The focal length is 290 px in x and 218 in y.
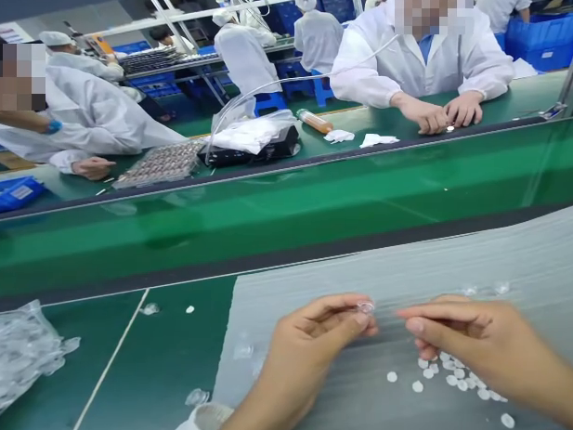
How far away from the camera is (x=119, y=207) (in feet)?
4.391

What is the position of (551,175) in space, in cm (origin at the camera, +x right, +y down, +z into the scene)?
(75.3, -14.2, 67.4)

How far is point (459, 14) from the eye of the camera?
2.376ft

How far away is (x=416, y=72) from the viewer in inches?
32.83

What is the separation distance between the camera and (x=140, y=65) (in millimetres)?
3247

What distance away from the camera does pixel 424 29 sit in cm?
74.6

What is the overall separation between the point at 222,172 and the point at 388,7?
0.803 metres

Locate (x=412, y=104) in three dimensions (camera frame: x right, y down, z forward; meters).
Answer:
(0.293, -0.349, 0.610)

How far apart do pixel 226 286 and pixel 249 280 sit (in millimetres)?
37

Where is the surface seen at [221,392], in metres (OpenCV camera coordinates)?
(-0.063, 0.253, 0.375)

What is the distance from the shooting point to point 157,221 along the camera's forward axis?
1.225 m

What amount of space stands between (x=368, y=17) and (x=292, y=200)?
0.757 metres

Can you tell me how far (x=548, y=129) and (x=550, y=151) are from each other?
0.302 ft

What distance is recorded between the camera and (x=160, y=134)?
4.048 feet

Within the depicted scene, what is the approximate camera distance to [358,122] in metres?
0.825

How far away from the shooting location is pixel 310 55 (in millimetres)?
2621

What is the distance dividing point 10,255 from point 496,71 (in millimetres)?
1779
